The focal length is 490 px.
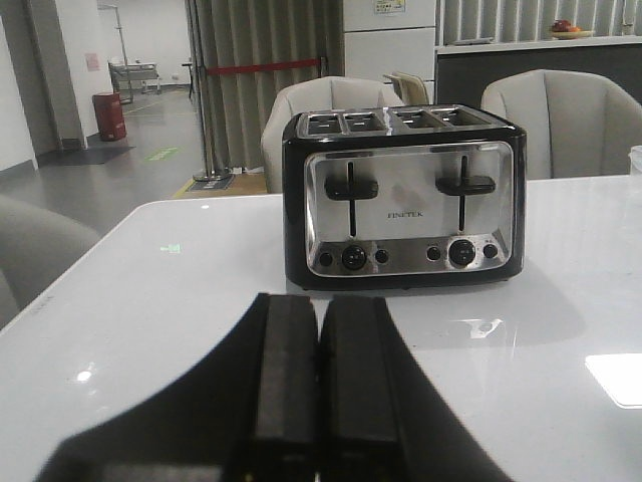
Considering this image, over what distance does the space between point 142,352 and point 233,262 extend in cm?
20.4

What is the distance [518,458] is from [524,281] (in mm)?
267

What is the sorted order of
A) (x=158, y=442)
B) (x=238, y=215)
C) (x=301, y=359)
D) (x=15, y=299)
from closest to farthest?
(x=158, y=442) → (x=301, y=359) → (x=15, y=299) → (x=238, y=215)

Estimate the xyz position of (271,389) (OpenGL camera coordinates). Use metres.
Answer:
(-0.008, -0.028, -0.082)

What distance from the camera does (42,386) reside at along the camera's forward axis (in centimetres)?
43.0

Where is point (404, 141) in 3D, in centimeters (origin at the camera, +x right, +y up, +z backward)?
(8.2, 7.7, -48.9)

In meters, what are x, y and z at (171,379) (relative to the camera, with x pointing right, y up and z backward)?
(-0.130, -0.139, -0.428)

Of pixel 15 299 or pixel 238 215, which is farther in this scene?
pixel 238 215

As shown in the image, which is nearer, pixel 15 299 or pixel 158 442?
pixel 158 442

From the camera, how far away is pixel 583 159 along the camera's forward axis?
1.363m

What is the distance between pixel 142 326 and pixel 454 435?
19.36 inches

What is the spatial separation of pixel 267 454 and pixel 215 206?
834 mm

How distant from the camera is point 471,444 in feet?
0.232

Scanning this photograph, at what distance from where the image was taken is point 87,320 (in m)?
0.533

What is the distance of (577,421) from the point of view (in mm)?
355

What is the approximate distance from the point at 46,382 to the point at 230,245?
1.029 ft

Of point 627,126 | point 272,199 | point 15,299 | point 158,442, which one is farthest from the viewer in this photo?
point 627,126

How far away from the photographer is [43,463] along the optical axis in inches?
13.67

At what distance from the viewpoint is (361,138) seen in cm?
49.2

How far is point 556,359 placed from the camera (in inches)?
16.58

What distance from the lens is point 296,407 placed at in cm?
7.9

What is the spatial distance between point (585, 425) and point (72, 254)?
2.197 feet

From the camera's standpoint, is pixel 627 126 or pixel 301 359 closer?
pixel 301 359
